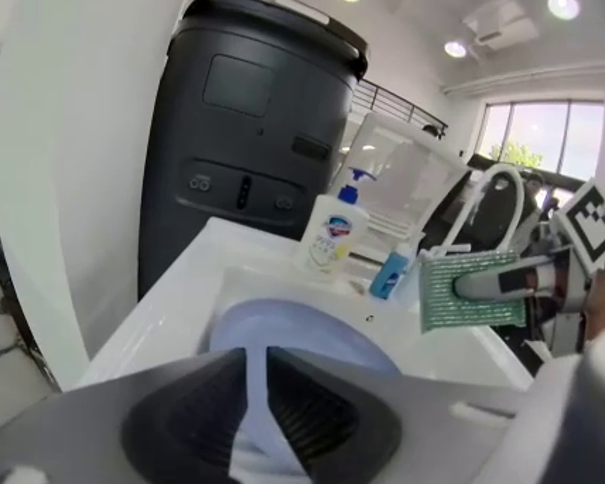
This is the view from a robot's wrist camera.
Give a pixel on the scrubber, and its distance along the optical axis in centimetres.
(x=441, y=299), 22.9 cm
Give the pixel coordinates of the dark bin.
(x=252, y=128)
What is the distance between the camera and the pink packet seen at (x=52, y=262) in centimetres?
not in this picture
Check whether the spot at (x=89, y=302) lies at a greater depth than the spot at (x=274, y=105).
no
